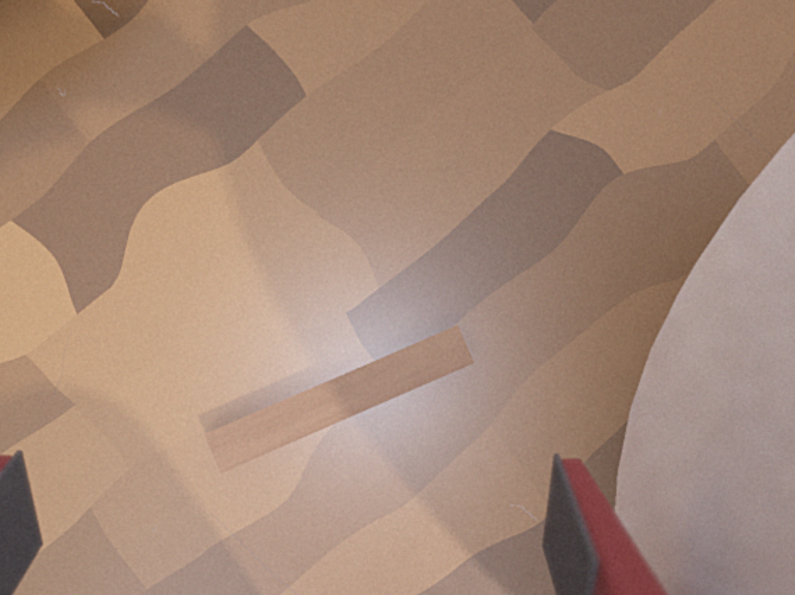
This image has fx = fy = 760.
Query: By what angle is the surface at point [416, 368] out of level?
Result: 0 deg
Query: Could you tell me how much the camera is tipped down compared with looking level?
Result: 84 deg
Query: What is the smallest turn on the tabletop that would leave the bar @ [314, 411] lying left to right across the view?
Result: 23 deg
